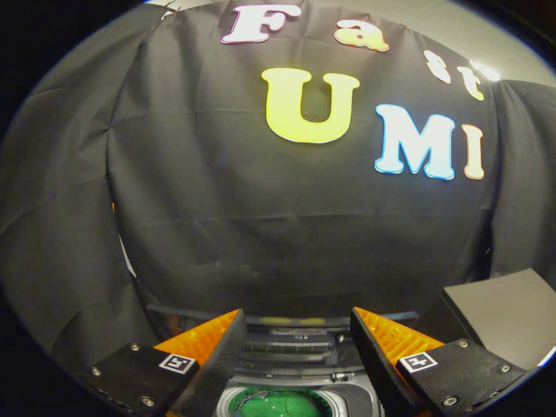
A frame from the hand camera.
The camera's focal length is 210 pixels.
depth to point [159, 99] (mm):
475
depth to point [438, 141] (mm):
621
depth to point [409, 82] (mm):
567
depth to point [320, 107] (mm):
616
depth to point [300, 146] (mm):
652
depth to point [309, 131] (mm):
639
